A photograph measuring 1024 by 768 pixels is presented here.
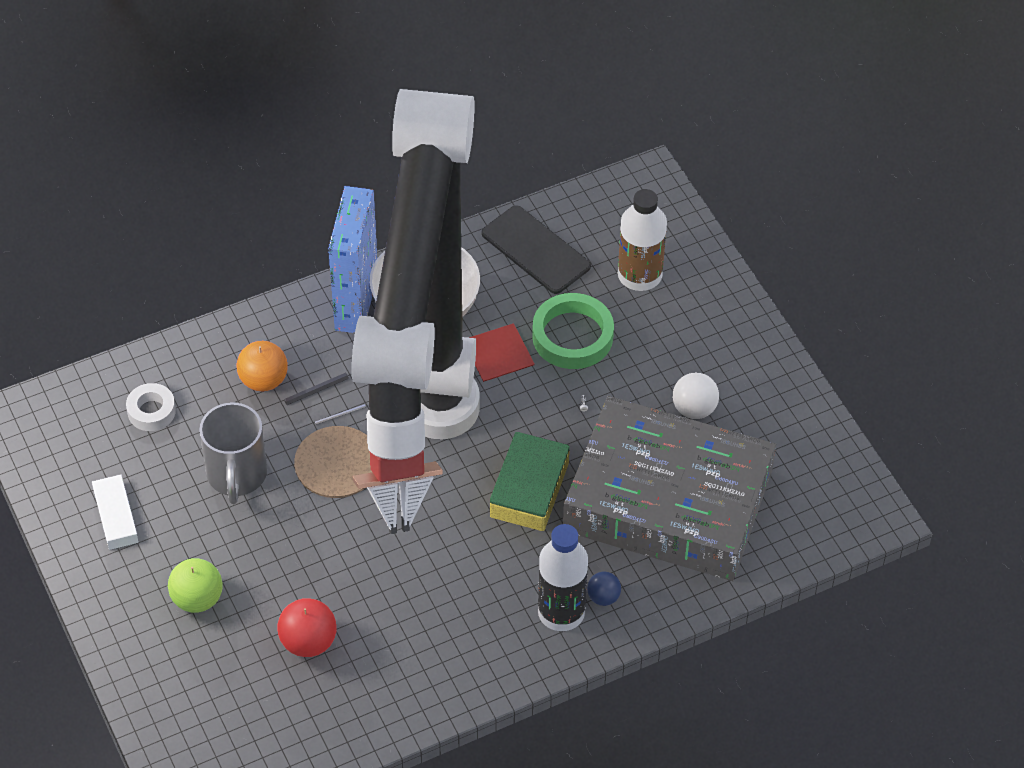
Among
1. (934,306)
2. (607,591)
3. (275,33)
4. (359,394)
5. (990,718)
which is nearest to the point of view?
(607,591)

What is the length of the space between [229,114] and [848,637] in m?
1.446

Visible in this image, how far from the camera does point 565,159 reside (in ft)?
14.725

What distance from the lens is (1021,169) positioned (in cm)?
448.3

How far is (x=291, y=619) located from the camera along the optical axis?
2.972m

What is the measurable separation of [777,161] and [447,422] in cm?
149.1

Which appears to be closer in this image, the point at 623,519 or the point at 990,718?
the point at 623,519

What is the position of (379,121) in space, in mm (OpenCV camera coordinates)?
(-230, -456, 4536)

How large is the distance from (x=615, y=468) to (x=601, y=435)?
0.050 meters

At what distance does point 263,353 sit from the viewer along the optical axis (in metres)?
3.194

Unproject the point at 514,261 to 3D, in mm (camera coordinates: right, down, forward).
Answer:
(3, -157, 3350)

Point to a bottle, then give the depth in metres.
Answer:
(642, 242), 3.250 metres

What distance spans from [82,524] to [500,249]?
651mm

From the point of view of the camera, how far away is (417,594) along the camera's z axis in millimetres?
3062

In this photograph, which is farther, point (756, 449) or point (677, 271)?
point (677, 271)

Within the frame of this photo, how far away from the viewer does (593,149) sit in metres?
4.502

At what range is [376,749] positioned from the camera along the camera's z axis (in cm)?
294.2

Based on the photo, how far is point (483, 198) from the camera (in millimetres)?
4435
